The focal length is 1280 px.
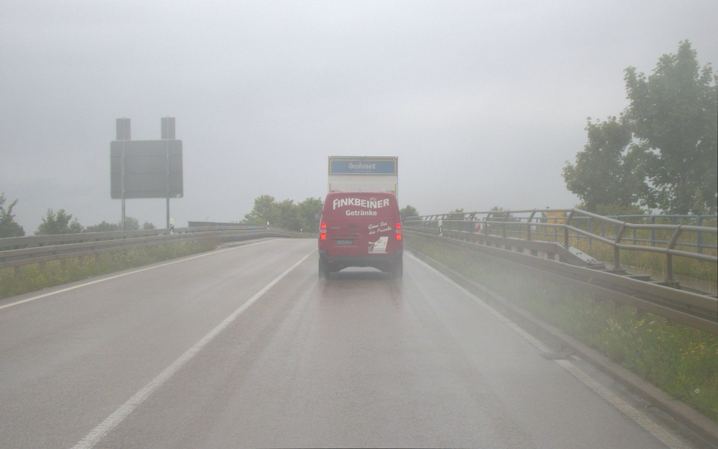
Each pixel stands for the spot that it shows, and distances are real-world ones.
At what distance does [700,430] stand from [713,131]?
31.1 metres

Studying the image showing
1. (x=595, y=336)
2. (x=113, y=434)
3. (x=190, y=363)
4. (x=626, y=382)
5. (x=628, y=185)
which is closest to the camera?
(x=113, y=434)

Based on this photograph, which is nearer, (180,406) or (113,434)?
(113,434)

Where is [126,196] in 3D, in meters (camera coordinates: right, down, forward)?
(-9.55, -0.95, 53.31)

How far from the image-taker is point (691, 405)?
30.7ft

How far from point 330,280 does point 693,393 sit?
1713 cm

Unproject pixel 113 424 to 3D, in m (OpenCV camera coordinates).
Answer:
(-1.68, 1.41, 8.86)

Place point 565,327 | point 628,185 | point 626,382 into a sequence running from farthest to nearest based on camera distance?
point 628,185 → point 565,327 → point 626,382

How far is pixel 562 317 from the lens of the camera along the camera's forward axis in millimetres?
15709

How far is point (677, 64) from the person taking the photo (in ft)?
127

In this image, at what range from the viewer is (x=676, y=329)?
12494 mm

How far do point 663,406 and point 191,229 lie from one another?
40.5 meters

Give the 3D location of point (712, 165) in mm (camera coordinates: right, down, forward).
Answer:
(10601, -1611, 38180)

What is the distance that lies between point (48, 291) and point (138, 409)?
1338 centimetres

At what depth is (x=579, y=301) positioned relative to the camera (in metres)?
17.0

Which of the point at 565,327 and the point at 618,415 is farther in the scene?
the point at 565,327

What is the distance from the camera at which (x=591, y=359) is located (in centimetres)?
1281

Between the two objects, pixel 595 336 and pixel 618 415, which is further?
pixel 595 336

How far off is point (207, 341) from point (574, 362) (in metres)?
4.24

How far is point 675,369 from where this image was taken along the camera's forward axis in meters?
10.5

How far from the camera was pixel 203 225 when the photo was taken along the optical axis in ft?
170

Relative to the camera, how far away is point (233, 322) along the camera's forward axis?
1649 centimetres

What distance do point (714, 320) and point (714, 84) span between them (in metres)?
29.0
